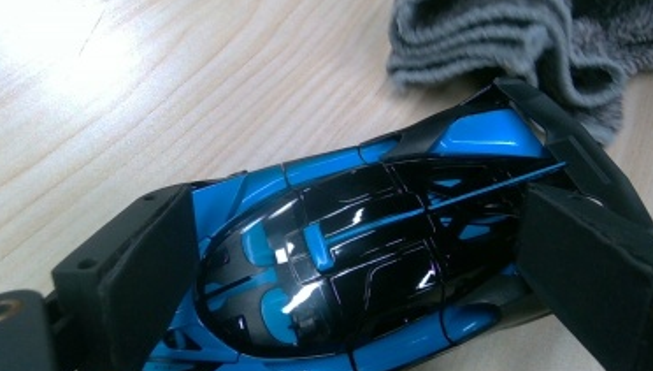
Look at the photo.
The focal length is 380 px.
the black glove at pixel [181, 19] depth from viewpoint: not in the image
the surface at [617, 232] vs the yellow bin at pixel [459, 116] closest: no yellow bin in view
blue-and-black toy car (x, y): [360, 259]
